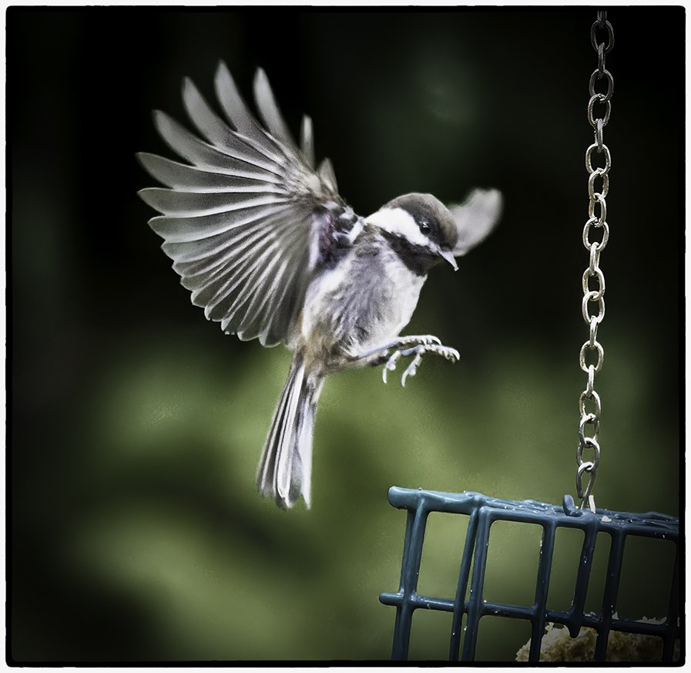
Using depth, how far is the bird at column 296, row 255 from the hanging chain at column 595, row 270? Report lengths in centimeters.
around 10.8 centimetres
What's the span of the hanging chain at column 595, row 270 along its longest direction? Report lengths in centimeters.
around 17.8 centimetres
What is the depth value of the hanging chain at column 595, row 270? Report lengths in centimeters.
around 41.5 centimetres
